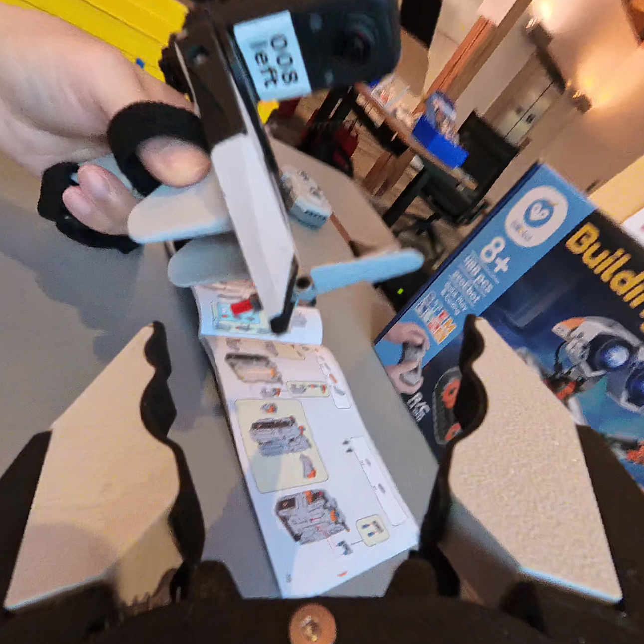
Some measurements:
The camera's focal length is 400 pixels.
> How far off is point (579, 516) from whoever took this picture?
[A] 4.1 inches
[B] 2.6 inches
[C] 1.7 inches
B
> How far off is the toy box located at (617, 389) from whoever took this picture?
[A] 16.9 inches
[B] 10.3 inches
B
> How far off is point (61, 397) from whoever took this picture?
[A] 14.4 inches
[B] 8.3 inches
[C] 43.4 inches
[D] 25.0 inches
B
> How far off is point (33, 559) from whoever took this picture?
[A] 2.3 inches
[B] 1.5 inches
A
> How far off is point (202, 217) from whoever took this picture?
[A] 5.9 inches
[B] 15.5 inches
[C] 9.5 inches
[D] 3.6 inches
A
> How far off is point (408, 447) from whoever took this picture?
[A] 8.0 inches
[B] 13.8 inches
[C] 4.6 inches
B
